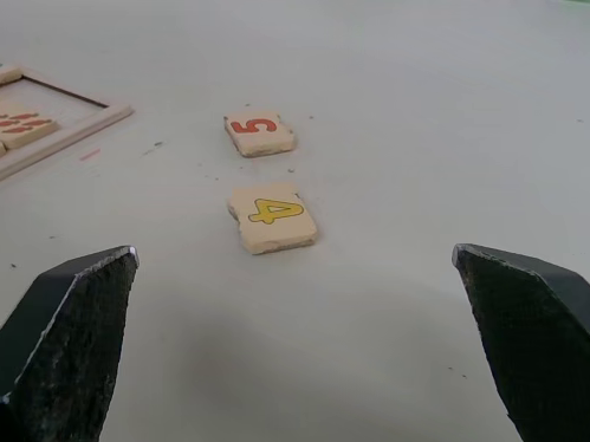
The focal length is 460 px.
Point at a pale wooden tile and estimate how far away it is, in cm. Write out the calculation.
Position in the image: (276, 222)
Edge pixels: (238, 223), (306, 211)
Apparent span = sqrt((306 - 238)**2 + (223 - 211)**2) = 69 px
True span ~ 2.6 cm
Depth = focal length * true span / apparent span = 460 * 2.6 / 69 = 17.3 cm
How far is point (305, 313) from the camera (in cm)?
14.0
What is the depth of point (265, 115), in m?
0.232
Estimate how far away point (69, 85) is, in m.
0.262
